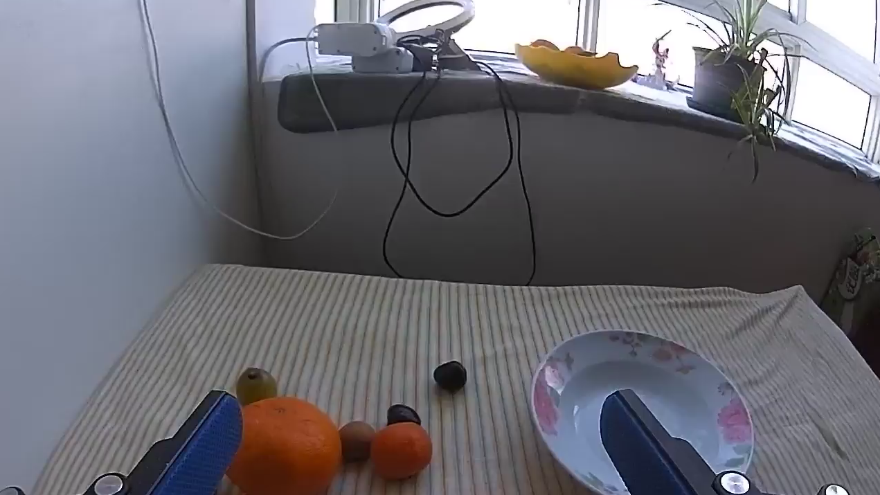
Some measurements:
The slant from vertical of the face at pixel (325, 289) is 90 degrees.
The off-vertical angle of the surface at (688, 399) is 58 degrees.
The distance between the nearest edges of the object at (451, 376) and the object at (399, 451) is 65 millimetres.
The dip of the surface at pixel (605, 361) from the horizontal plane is 28 degrees.
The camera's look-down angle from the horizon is 28 degrees.
